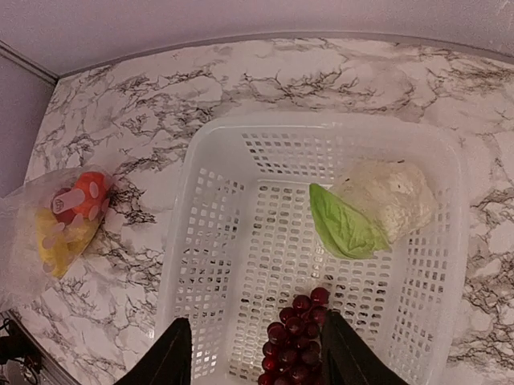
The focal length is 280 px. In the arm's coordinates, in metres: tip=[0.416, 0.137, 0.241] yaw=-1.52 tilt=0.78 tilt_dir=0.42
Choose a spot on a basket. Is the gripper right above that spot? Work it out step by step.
Basket: at (245, 252)
Where the gripper would land: (319, 282)
Offset right in the picture ≈ -0.091 m
Offset up in the picture ≈ 0.040 m
Picture right, in the arm's axes = (cos(yaw), sin(yaw)) = (cos(-1.52), sin(-1.52)) = (0.051, -0.999)
Picture up, in the arm's axes = (-sin(yaw), cos(yaw)) = (0.999, 0.051)
Move = offset right · picture right + offset up · picture up = -0.091 · (0.051, -0.999) + 0.040 · (0.999, 0.051) = (0.035, 0.093) m
Target = tip + move = (0.416, 0.137) + (0.035, 0.093) = (0.451, 0.230) m
Distance to move = √(0.035² + 0.093²) = 0.099 m
Lined up (within 0.02 m)? 0.099 ≥ 0.02, so no
